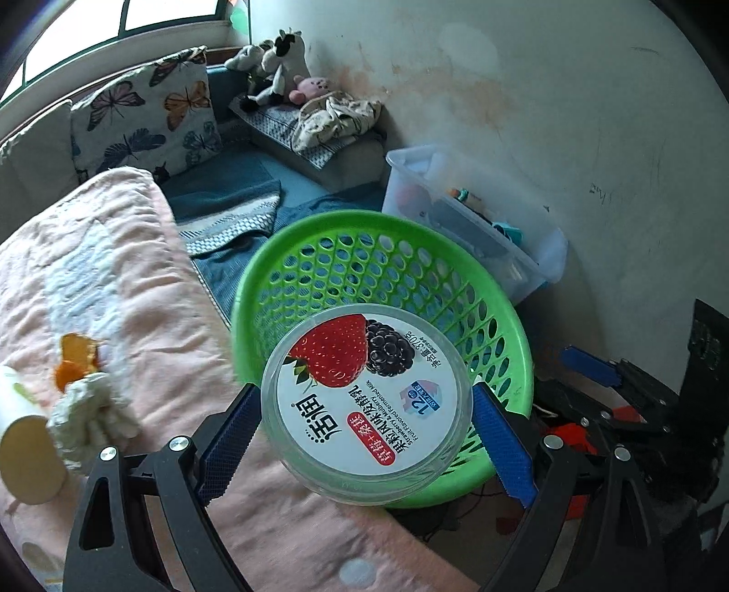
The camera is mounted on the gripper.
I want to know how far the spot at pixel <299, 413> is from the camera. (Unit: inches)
Maybe 3.9 in.
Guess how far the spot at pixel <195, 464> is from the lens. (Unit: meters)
About 0.062 m from the camera.
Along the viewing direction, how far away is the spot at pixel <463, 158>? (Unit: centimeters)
It's about 70.9 cm away.
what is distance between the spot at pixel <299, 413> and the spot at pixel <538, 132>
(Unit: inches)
Straight line: 31.9 in.
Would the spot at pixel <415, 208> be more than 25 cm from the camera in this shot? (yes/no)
Yes.
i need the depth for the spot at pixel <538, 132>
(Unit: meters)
0.516 m from the camera.
